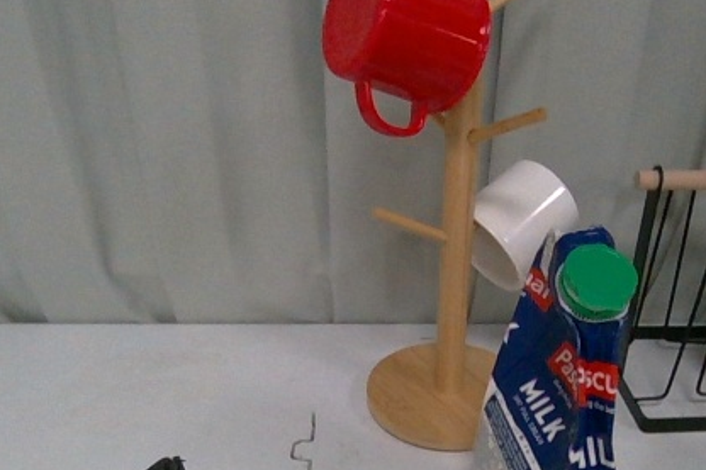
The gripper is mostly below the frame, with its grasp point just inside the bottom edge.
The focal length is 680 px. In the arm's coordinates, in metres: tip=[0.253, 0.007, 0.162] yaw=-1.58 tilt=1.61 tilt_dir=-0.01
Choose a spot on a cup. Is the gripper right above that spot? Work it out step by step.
Cup: at (408, 31)
Where the gripper would land: below the image
Gap right in the image: about -0.001 m
Gap up in the image: about 0.295 m
Image right, in the arm's axes = (cos(yaw), sin(yaw)) = (cos(-1.58), sin(-1.58)) = (-0.009, -1.000)
Image up, in the arm's axes = (-sin(yaw), cos(yaw)) = (1.000, -0.009)
Move = gap right * image right + gap up * image up = -0.001 * (-0.009, -1.000) + 0.295 * (1.000, -0.009) = (0.295, -0.002) m
New position = tip + move = (0.253, 0.007) + (0.295, -0.002) = (0.548, 0.005) m
Length of the move = sqrt(0.295^2 + (-0.002)^2) = 0.295 m
Lined up (within 0.02 m)? 0.295 >= 0.02, so no
